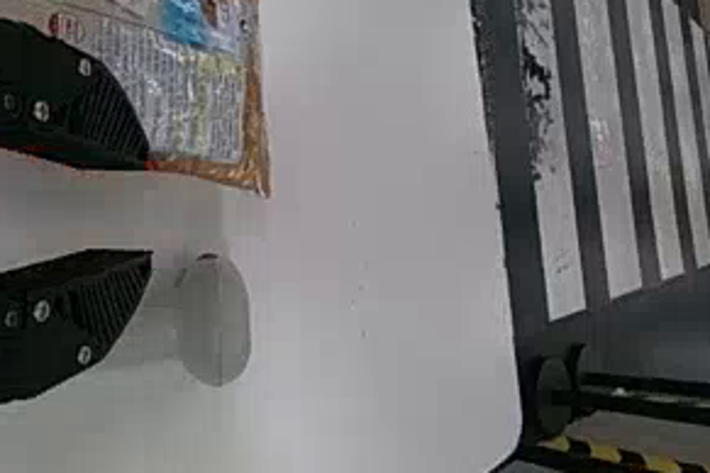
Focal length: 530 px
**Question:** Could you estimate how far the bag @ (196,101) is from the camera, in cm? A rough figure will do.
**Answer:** Close to 29 cm.

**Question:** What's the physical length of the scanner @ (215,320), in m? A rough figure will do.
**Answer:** It's 0.06 m long.

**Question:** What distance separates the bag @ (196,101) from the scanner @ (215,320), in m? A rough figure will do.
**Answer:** Best guess: 0.12 m.

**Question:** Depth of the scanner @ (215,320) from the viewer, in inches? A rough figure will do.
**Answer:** That's 10 in.

